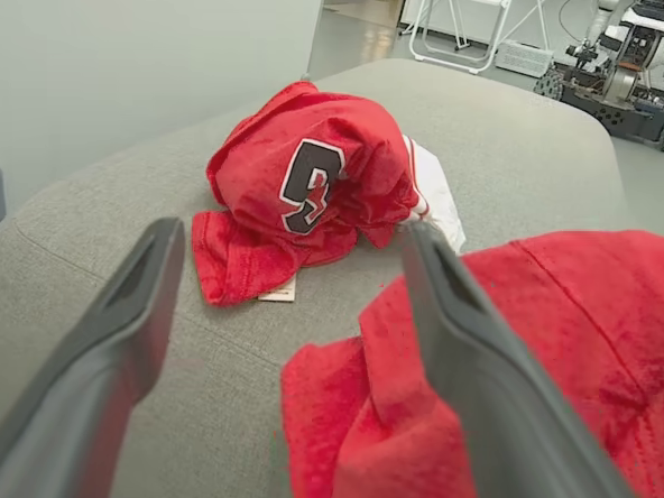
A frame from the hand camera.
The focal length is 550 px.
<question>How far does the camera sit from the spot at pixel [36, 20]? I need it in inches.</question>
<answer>23.4 in or so.</answer>
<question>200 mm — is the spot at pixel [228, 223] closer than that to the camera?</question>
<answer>No</answer>
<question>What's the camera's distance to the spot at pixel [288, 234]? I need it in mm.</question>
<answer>The depth is 376 mm.</answer>
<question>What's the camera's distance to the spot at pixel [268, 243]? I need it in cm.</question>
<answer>Its depth is about 38.1 cm.</answer>
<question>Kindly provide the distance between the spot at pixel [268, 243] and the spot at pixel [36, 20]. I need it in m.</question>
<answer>Around 0.455 m.</answer>
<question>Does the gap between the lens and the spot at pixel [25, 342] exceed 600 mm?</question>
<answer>No</answer>
